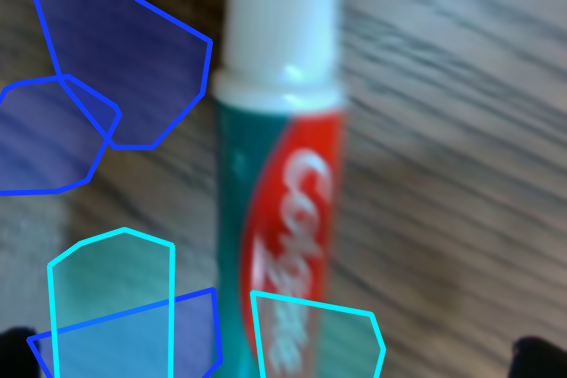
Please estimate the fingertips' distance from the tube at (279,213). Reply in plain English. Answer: I estimate 3.2 cm.
